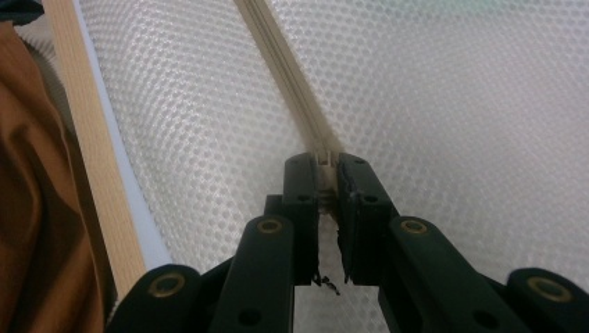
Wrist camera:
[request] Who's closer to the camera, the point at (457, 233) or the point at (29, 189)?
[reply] The point at (457, 233) is closer.
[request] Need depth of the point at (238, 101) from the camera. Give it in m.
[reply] Approximately 0.126 meters.
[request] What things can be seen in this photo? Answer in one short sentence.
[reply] There is a black gripper, a beige strip, white mesh fabric, a wooden edge and brown-orange cloth.
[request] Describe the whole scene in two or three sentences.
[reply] A black two-fingered gripper reaches in from the bottom, with its tips at the end of a long, thin beige strip. The strip lies over white mesh fabric with a honeycomb-like texture. On the left are a pale wooden edge and some draped brown-orange cloth.
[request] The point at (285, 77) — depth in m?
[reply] That's 0.131 meters.
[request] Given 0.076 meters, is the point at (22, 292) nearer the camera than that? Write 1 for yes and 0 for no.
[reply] 0
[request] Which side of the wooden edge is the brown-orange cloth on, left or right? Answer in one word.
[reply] Left
